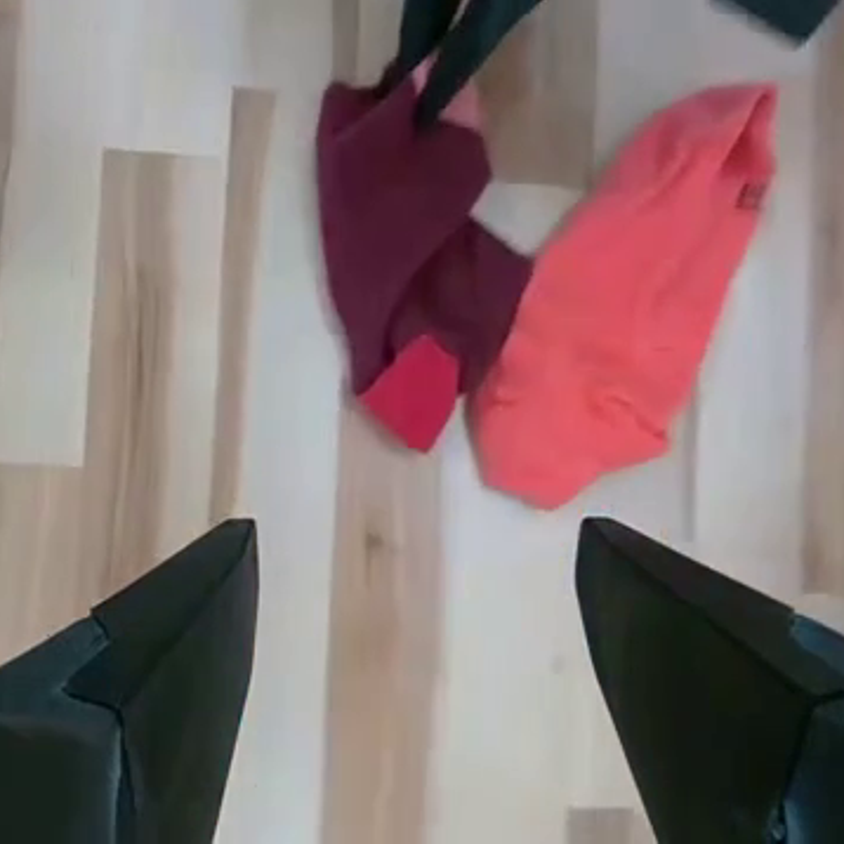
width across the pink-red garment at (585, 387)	2.6 inches
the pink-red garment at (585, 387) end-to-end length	6.2 inches
